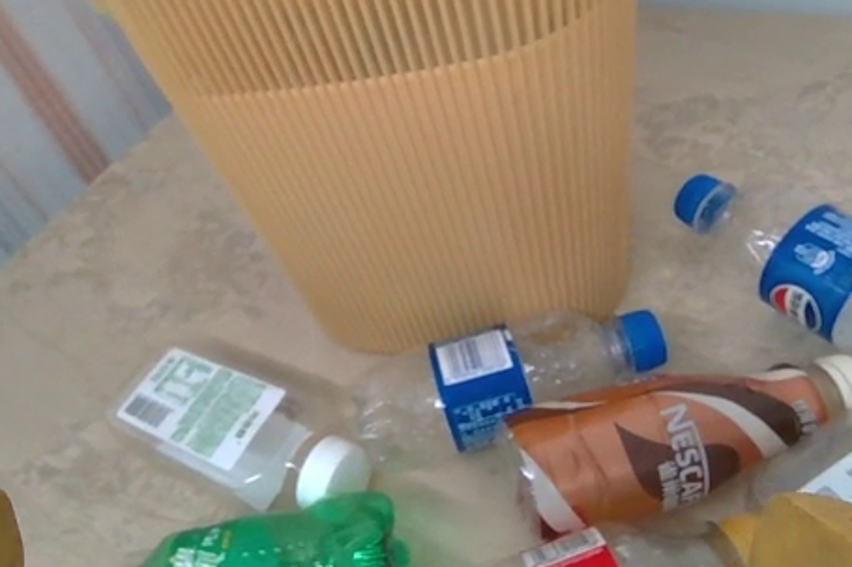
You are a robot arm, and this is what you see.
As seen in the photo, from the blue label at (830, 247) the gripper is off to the left.
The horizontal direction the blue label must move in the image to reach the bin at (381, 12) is left.
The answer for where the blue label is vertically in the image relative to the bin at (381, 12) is down.
